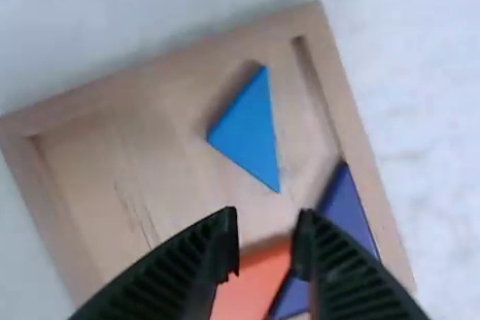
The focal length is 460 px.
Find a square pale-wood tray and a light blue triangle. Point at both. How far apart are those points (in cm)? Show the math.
Square pale-wood tray: pixel (15, 161), depth ≈ 15.5 cm
Light blue triangle: pixel (250, 130), depth ≈ 16.2 cm
Difference across the image ≈ 7.9 cm
Depth difference = 16.2 - 15.5 = 0.7 cm
Distance = √(difference across the image² + depth difference²) = √(7.9² + 0.7²) = 7.9 cm
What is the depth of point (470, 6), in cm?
17.1
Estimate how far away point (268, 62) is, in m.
0.164
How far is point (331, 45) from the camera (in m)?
0.159
